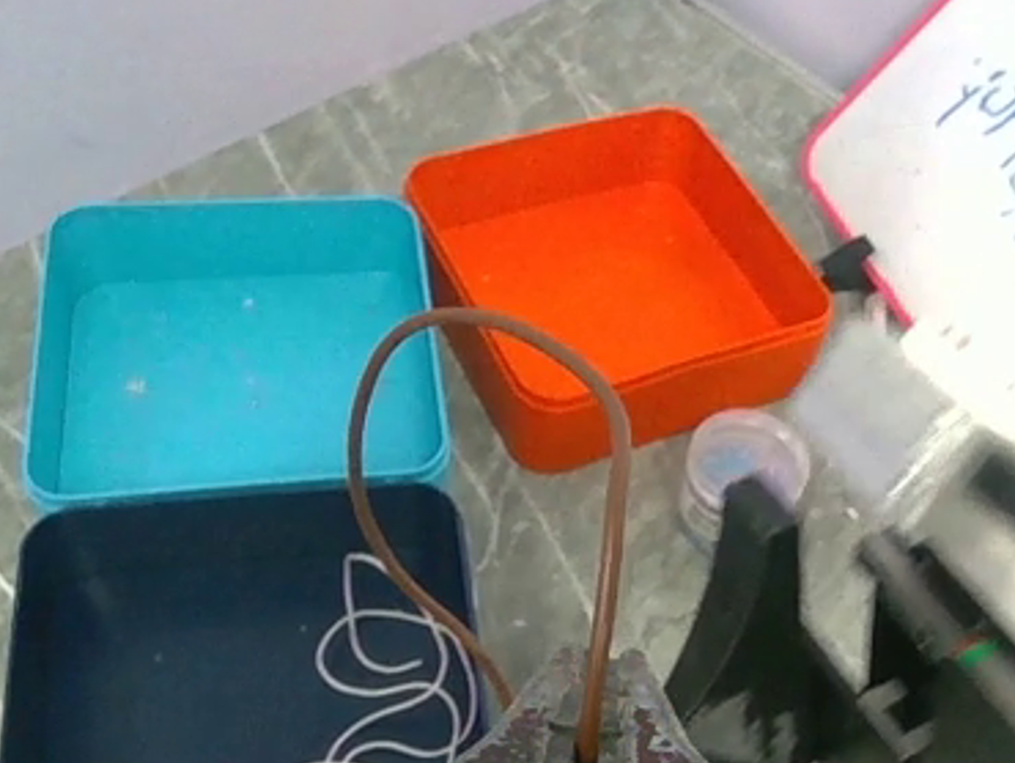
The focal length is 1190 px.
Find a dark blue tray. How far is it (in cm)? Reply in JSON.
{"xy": [204, 607], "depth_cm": 54.3}
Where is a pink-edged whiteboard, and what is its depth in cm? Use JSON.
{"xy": [988, 155], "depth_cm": 65.6}
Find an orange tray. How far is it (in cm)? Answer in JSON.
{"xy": [607, 237], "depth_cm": 71.3}
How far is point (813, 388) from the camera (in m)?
0.23
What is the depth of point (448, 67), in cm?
78.3
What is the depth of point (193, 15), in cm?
64.1
